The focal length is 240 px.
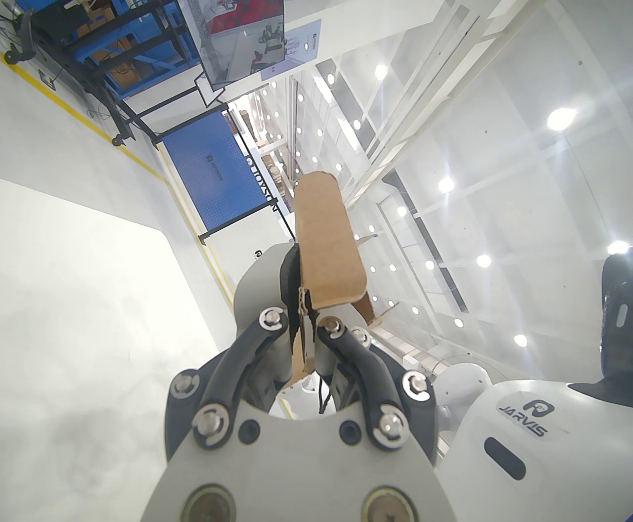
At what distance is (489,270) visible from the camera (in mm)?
4369

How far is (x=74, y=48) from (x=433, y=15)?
4039 millimetres

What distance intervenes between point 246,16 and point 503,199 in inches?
165.90

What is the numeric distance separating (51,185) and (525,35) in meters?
4.701

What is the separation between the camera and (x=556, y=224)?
3.138m

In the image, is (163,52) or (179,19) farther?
(163,52)

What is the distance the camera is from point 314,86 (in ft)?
15.932

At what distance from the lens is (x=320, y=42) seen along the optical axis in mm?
2825

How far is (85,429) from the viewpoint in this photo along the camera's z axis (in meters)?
0.258

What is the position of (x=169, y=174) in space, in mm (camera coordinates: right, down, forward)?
(-1834, -1259, 3204)

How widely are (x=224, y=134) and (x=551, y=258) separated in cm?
517.1

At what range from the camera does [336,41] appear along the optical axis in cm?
290.2

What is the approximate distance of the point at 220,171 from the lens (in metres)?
3.177

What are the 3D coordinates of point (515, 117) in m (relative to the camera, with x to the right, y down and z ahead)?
(2.847, -1.977, 2.934)

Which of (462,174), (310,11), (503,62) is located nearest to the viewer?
(310,11)

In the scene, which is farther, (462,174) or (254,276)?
(462,174)

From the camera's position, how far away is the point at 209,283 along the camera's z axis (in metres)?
2.744

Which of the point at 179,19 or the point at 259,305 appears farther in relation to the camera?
the point at 179,19

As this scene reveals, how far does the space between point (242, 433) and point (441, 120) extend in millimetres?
5054

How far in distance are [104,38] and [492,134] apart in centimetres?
467.6

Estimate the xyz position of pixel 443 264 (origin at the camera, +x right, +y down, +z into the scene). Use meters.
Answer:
(3.230, -0.014, 5.353)

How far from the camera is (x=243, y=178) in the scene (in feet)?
10.428

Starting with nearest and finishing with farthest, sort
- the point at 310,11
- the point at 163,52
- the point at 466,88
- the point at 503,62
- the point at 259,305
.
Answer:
the point at 259,305 < the point at 163,52 < the point at 310,11 < the point at 503,62 < the point at 466,88
